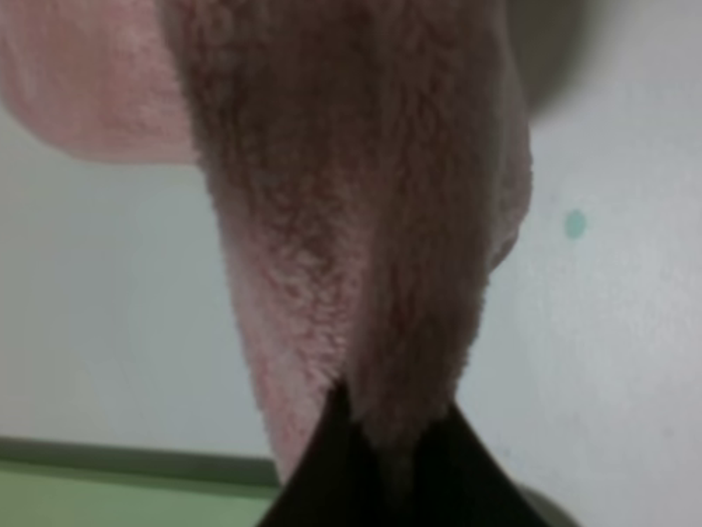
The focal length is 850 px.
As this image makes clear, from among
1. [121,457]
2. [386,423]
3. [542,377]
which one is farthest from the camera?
[121,457]

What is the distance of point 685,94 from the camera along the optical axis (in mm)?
221

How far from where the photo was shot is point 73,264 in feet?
1.13

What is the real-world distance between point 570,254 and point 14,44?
0.20 m

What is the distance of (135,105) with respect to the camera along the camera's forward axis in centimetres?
27.9

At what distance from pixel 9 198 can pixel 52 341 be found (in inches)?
2.61

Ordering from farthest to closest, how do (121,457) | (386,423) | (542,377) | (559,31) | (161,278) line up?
(121,457) > (161,278) > (542,377) > (559,31) > (386,423)

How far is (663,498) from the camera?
0.908ft

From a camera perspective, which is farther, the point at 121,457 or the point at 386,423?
the point at 121,457

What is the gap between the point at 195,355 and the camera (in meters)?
0.34

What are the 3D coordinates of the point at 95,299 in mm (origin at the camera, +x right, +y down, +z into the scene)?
(-104, 14, 349)

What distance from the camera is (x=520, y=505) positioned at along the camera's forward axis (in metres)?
0.08

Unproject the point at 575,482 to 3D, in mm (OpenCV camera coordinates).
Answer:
(74, 73, 288)

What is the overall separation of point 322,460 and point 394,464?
0.01 metres

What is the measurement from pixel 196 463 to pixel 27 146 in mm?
148

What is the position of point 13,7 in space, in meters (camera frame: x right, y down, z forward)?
(-0.112, -0.085, 0.281)

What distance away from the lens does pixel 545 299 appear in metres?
0.26

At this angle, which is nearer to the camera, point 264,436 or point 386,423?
point 386,423

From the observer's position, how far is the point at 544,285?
0.26 m

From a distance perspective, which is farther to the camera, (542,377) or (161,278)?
(161,278)

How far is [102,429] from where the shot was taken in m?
0.38

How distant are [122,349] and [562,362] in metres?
0.18

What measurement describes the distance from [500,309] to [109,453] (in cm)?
20.8
